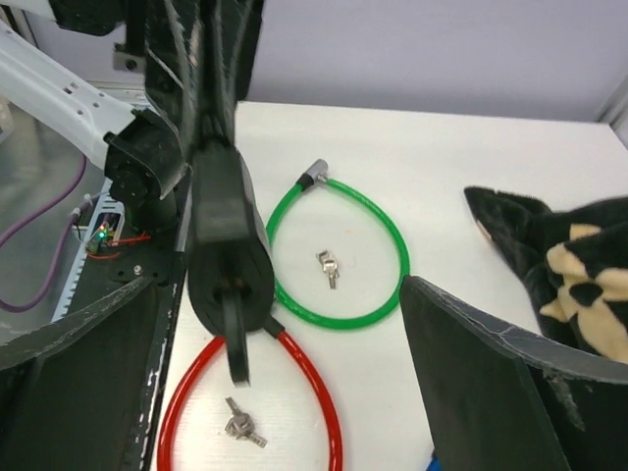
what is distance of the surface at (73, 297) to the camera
0.455 meters
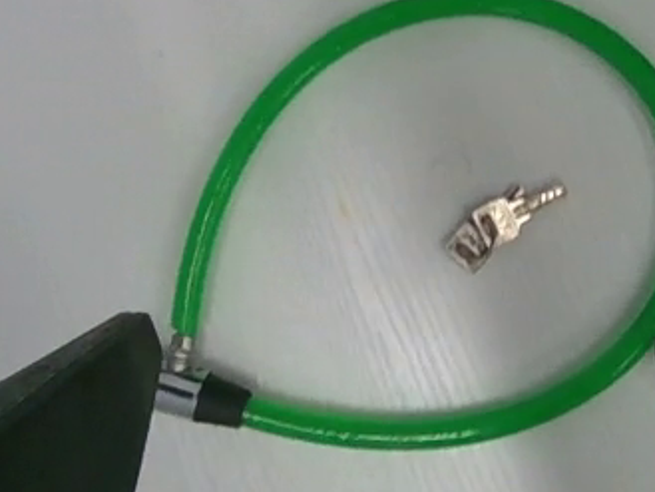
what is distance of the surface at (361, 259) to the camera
0.367 meters
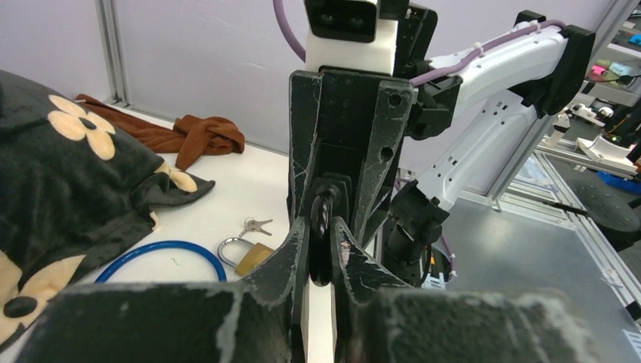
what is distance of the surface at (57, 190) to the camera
0.409 meters
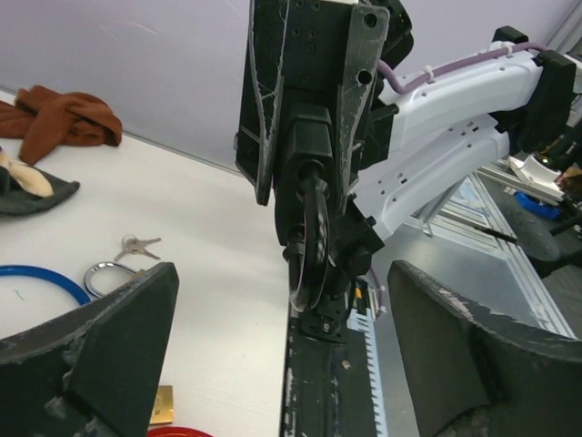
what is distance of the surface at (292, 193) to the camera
0.171 meters
